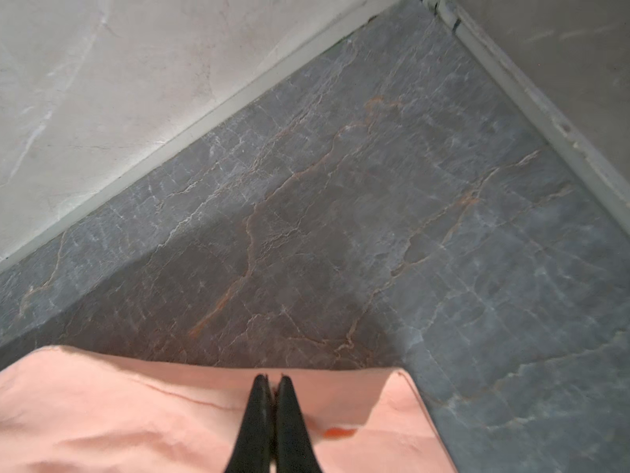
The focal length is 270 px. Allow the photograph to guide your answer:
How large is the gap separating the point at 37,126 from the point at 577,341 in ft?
1.384

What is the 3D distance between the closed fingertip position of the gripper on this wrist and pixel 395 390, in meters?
0.121

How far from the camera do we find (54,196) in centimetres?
26.6

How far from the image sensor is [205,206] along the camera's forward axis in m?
0.240

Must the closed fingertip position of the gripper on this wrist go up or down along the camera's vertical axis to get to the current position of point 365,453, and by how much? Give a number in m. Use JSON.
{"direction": "down", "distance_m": 0.080}

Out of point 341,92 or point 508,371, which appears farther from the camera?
point 341,92

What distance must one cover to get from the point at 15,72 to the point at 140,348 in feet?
0.751

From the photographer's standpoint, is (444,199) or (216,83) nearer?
(444,199)

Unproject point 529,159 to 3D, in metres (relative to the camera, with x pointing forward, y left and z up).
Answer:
(0.200, -0.140, 0.048)

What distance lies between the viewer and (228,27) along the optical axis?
219 millimetres

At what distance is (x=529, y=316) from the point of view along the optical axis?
183 mm

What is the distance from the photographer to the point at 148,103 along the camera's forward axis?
0.236 m

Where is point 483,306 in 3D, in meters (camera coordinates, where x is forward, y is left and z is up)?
(0.188, -0.105, -0.042)

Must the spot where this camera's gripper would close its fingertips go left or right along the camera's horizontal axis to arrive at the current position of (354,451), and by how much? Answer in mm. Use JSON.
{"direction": "right", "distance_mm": 41}

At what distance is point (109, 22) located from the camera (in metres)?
0.173

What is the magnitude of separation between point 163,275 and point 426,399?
23.0cm

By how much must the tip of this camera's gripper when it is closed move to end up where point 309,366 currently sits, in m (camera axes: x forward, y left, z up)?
(0.104, -0.011, -0.040)

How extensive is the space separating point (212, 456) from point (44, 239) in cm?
30.4

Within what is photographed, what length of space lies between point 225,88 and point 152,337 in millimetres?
241

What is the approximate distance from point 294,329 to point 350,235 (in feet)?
0.264

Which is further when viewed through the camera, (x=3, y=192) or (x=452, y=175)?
(x=3, y=192)

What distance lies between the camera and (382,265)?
0.203m

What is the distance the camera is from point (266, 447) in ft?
0.205

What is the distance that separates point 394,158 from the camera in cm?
21.7

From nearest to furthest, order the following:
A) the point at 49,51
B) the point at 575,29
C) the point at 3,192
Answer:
1. the point at 49,51
2. the point at 575,29
3. the point at 3,192

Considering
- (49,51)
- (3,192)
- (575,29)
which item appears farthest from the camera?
(3,192)

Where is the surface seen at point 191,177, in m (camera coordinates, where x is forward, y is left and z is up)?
(0.249, 0.124, 0.055)
